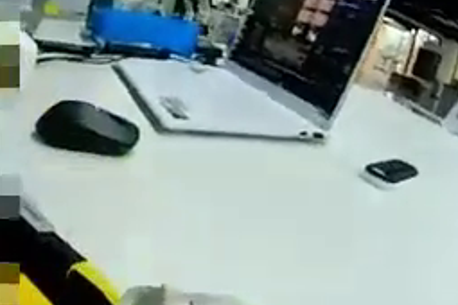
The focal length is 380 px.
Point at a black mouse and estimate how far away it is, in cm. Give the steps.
Position in the image: (85, 126)
Endpoints: (39, 120), (138, 136)
Span in pixels = sqrt((138 - 39)^2 + (136 - 120)^2) = 100 px
Physical span ≈ 9.6 cm
Distance from the camera = focal length * physical span / span in pixels = 380 * 9.6 / 100 = 36.5 cm
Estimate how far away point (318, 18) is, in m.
0.57
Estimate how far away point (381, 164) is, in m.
0.46
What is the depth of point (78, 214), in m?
0.25
